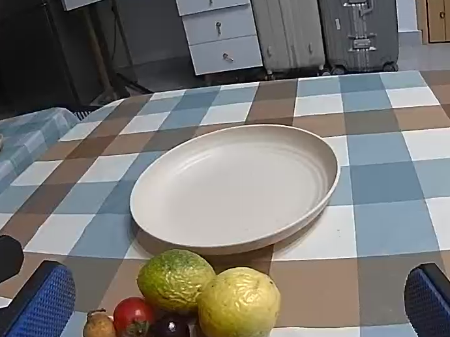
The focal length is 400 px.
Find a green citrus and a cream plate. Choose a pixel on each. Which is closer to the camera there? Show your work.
Green citrus: pixel (176, 281), depth ~ 24.6 cm
Cream plate: pixel (235, 189), depth ~ 39.3 cm
Depths: 24.6 < 39.3
Closer to the camera: green citrus
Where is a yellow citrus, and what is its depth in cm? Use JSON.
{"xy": [239, 306], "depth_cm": 21.9}
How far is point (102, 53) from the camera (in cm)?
224.3
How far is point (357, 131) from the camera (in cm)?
45.2
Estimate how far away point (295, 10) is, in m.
1.716
